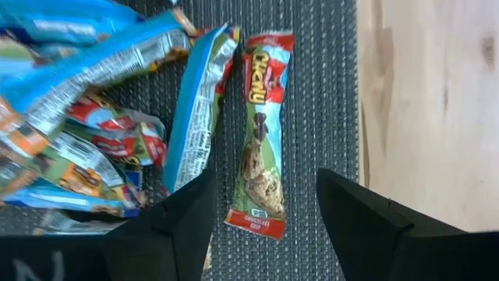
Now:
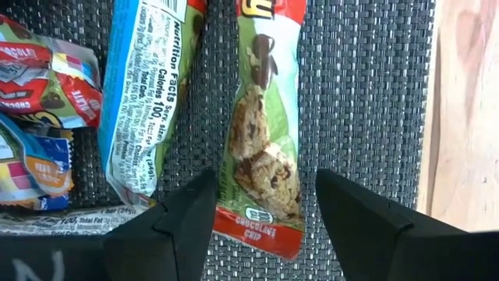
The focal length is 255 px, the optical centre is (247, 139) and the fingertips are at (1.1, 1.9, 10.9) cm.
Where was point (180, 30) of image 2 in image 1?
[212, 107]
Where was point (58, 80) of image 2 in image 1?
[142, 137]
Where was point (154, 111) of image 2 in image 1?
[198, 154]
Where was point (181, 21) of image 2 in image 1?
[212, 102]
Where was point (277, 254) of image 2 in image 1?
[270, 236]
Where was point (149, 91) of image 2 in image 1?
[195, 143]
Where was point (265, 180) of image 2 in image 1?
[262, 191]
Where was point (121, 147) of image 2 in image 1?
[180, 176]
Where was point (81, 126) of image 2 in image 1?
[150, 163]
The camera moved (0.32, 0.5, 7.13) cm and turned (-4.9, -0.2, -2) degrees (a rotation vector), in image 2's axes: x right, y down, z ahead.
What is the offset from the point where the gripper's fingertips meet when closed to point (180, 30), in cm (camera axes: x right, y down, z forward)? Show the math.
Same point in image 1: (212, 107)
Lens distortion: small
Without the rotation = (212, 107) rotated by (4.9, 0.2, 2) degrees = (214, 83)
Disparity in y = 83 - 30 = 53 px
Pixels from centre = 83 - 139 = -56 px
Depth = (focal length · move down - pixels from centre · move ahead) / disparity = (255 · 0.5 - (-56) · 7.13) / 53 = (127.5 - (-399.28)) / 53 = 526.78 / 53 = 9.9 cm
Right of the camera = (x - centre x) · depth / focal length = (180 - 247) · 9.9 / 255 = -2.6 cm
Down from the camera = (y - centre y) · depth / focal length = (30 - 139) · 9.9 / 255 = -4.2 cm
Offset = (right, down, depth) - fingertips = (-2.6, -4.2, 9.9) - (1.1, 1.9, 10.9) = (-3.7, -6.1, -1.0) cm
Would closing now pinch that exact spot? no
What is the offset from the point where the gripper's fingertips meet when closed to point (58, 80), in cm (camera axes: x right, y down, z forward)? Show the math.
Same point in image 1: (142, 137)
Lens distortion: small
Without the rotation = (142, 137) rotated by (4.9, 0.2, 2) degrees = (143, 111)
Disparity in x = 143 - 58 = 85 px
Pixels from centre = 143 - 247 = -104 px
Depth = (focal length · move right - pixels from centre · move ahead) / disparity = (255 · 0.32 - (-104) · 7.13) / 85 = (81.6 - (-741.52)) / 85 = 823.12 / 85 = 9.7 cm
Right of the camera = (x - centre x) · depth / focal length = (58 - 247) · 9.7 / 255 = -7.2 cm
Down from the camera = (y - centre y) · depth / focal length = (80 - 139) · 9.7 / 255 = -2.2 cm
Offset = (right, down, depth) - fingertips = (-7.2, -2.2, 9.7) - (1.1, 1.9, 10.9) = (-8.3, -4.1, -1.2) cm
Would closing now pinch that exact spot? no
